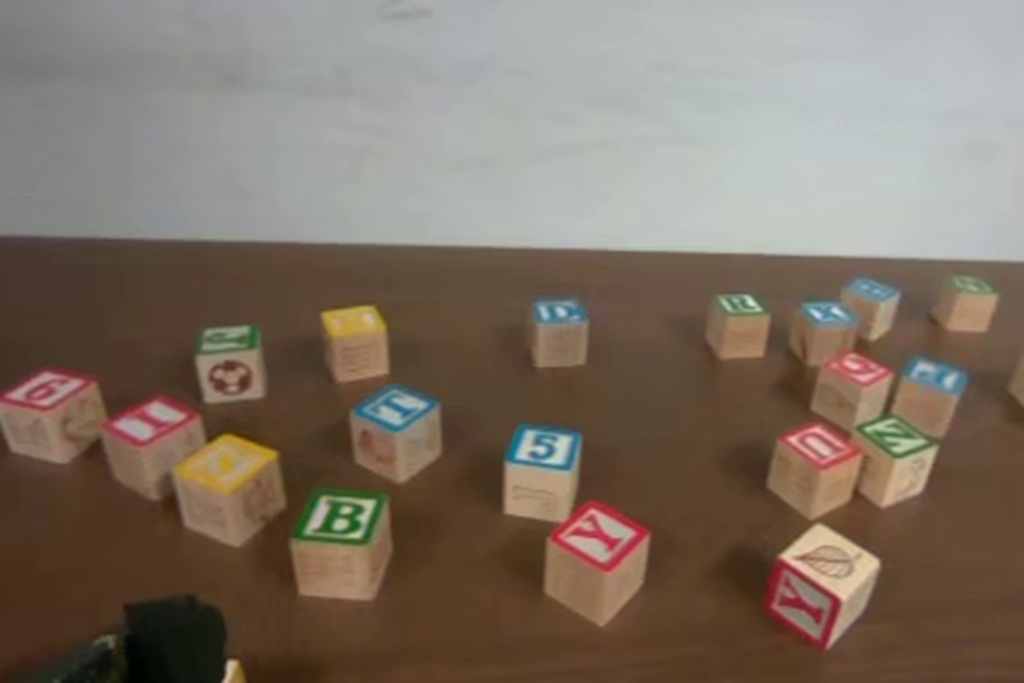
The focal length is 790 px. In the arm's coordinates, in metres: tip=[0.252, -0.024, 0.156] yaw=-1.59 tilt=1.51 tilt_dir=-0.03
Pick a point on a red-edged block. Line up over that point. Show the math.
Red-edged block: pixel (600, 544)
Spot straight below the gripper: below the picture
Error right in the picture ≈ 0.010 m
Error up in the picture ≈ 0.161 m
Picture right, in the arm's axes = (cos(yaw), sin(yaw)) = (cos(-1.59), sin(-1.59)) = (-0.019, -1.000)
Picture up, in the arm's axes = (-sin(yaw), cos(yaw)) = (1.000, -0.019)
Move = error right × picture right + error up × picture up = 0.010 × (-0.019, -1.000) + 0.161 × (1.000, -0.019) = (0.161, -0.013) m
Target = tip + move = (0.252, -0.024) + (0.161, -0.013) = (0.413, -0.037) m
Length of the move = √(0.161² + (-0.013)²) = 0.162 m
Lined up before moving (within 0.02 m)? 0.162 ≥ 0.02, so no
